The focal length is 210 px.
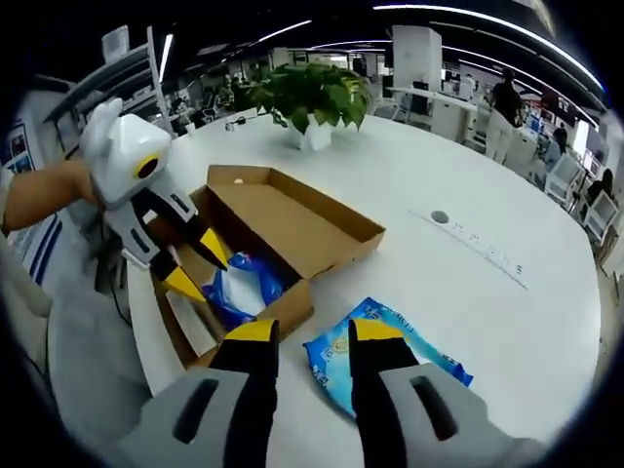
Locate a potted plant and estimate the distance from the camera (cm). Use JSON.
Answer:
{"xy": [310, 97], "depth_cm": 47.1}

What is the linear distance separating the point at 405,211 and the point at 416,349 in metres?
0.28

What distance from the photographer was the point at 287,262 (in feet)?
0.69

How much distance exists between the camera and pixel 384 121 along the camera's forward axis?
33.86 inches

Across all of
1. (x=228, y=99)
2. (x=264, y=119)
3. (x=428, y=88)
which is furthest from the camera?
(x=228, y=99)

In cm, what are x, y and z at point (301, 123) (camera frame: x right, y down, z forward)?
(-2.9, -27.2, 47.2)

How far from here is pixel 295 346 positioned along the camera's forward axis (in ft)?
0.74

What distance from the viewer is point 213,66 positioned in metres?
4.21

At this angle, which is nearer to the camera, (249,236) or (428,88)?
(249,236)

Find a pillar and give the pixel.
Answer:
[417,57]

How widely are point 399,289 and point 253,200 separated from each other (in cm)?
27.7

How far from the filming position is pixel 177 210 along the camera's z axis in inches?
7.01

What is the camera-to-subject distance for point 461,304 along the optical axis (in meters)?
0.23

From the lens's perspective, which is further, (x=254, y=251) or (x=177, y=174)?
(x=177, y=174)

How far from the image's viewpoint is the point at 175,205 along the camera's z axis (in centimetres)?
17.7

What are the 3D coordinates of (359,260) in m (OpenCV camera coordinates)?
(0.072, 0.047, 0.312)

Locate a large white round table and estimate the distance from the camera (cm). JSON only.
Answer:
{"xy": [468, 195], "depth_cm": 41.0}

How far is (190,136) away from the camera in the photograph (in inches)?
44.59

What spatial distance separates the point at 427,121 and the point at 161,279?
4819 mm

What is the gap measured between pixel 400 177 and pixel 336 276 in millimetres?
326
